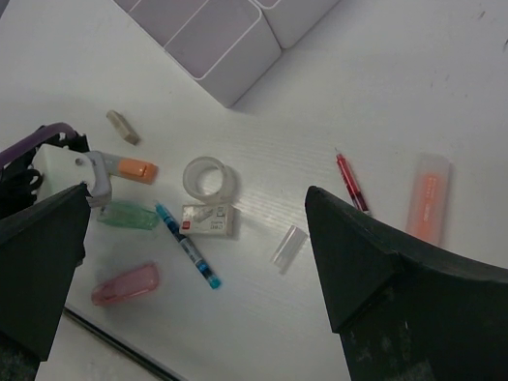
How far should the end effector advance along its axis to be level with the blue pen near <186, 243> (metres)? 0.094 metres
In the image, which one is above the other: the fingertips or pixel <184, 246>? the fingertips
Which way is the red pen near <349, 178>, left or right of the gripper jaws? right
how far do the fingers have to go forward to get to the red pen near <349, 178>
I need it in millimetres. 115 millimetres
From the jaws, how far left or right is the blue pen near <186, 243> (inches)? 0.8 inches left
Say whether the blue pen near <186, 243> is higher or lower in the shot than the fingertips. lower
